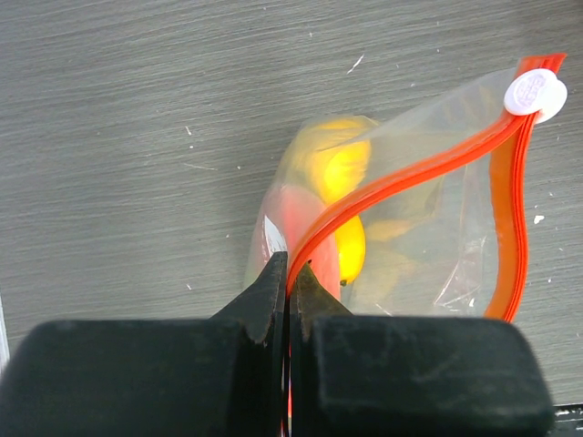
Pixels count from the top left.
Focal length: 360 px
Question: Check whether the surface at [99, 372] lies at a greater depth than the surface at [199, 193].
Answer: nope

Question: In this picture, how far from the camera is the surface at [173, 250]?
Answer: I'd estimate 38.4cm.

Question: Give the depth of the surface at [44, 316] relative to the camera.
Answer: Estimated at 39.7cm.

